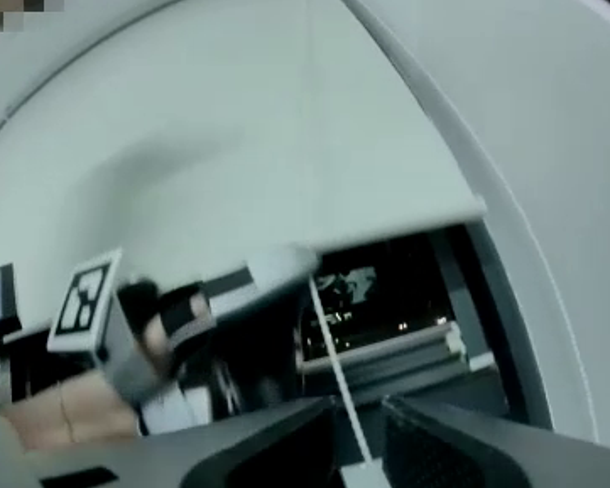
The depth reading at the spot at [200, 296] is 0.161 m.
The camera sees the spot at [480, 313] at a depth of 0.251 m.
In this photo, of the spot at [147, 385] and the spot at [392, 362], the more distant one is the spot at [392, 362].
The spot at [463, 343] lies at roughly 0.242 m from the camera.
